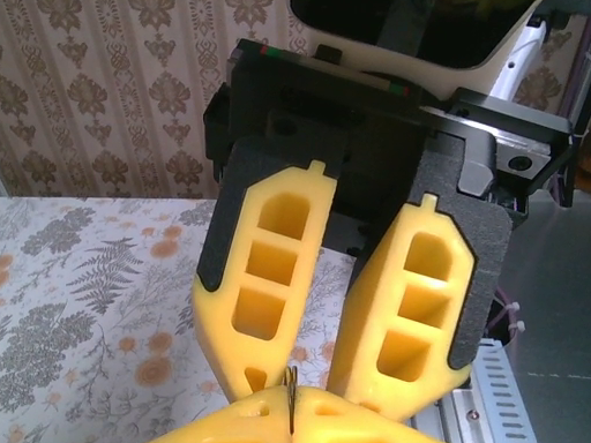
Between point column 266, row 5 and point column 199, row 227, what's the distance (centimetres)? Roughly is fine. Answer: 34cm
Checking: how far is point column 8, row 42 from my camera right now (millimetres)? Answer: 699mm
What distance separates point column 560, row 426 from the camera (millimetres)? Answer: 426mm
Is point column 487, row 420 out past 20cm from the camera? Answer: yep
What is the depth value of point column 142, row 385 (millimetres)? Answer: 470mm
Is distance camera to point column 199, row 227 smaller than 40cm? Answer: nope
